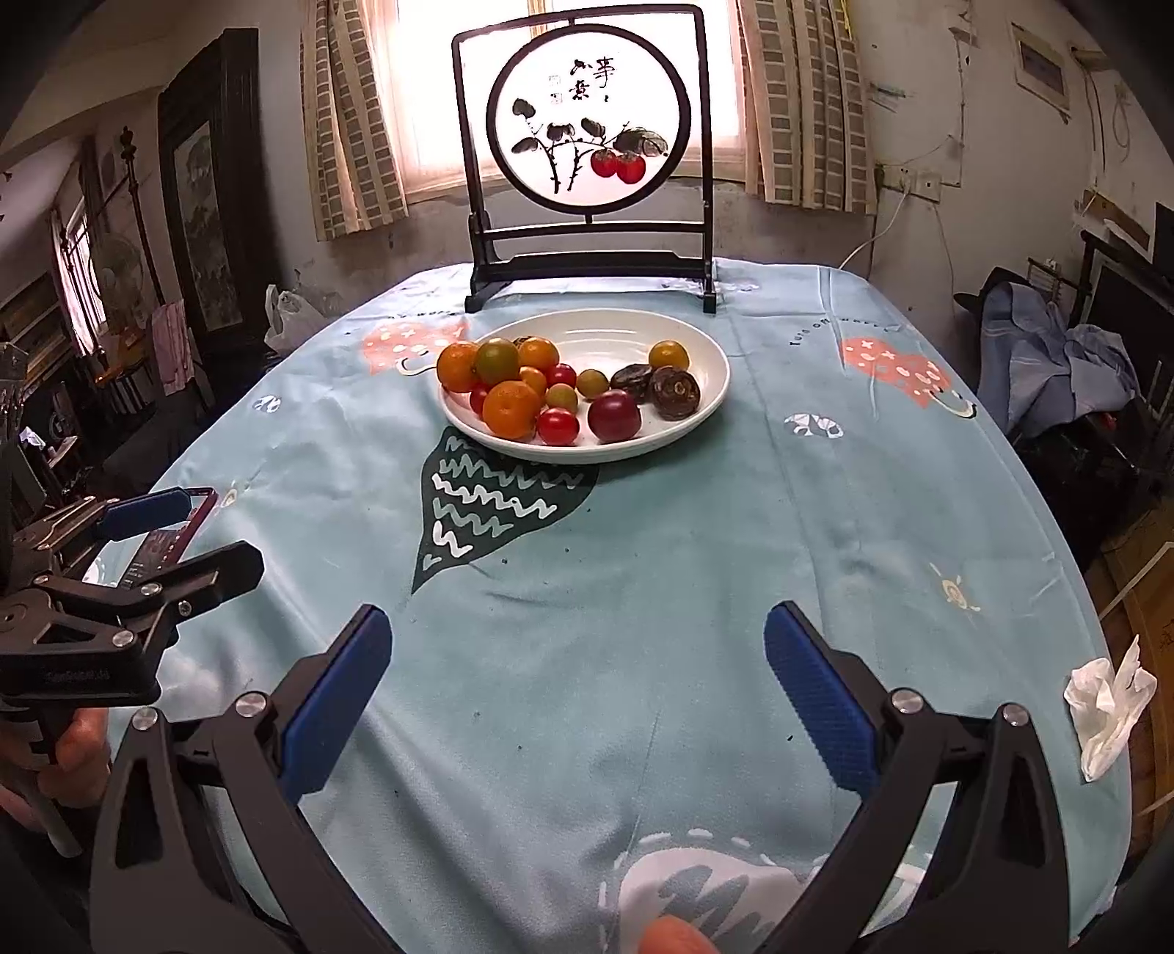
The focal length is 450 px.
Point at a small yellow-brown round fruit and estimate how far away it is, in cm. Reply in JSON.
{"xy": [666, 352], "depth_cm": 38.6}
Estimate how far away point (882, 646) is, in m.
0.190
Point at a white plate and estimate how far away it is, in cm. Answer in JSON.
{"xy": [605, 339], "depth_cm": 47.3}
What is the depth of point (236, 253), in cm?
112.7
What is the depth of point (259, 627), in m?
0.233
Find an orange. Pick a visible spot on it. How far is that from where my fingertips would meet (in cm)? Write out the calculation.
Where the fingertips would meet: at (585, 603), depth ≈ 12.9 cm
Orange: at (511, 409), depth ≈ 33.4 cm
Ahead = object depth − fingertip depth = 33.4 − 12.9 = 20.5 cm
Right of the fingertips ≈ -5.4 cm
Down from the fingertips ≈ -8.9 cm
Straight-line distance = √(ahead² + right² + down²) = √(20.5² + (-5.4)² + (-8.9)²) = 23.0 cm
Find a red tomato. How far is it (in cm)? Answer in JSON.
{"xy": [556, 422], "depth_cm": 33.0}
